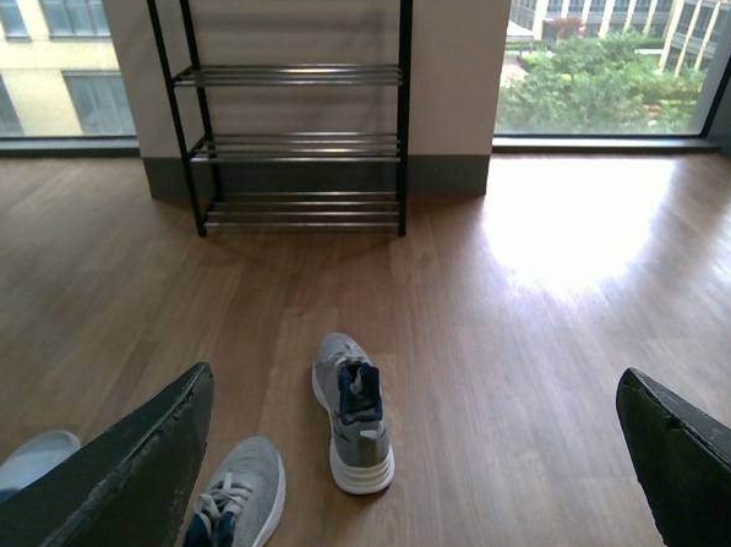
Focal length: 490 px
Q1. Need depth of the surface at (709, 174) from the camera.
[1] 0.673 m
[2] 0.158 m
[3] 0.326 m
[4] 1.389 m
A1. 4

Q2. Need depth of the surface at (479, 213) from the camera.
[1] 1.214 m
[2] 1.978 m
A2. 1

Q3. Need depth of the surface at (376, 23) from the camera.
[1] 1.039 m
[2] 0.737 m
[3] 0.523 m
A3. 1

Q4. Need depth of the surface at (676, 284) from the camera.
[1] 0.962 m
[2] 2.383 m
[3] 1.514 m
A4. 1

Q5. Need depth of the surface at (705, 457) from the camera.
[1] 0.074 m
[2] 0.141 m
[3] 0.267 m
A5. 1

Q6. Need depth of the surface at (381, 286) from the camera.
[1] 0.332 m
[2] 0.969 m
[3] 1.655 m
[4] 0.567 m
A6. 2

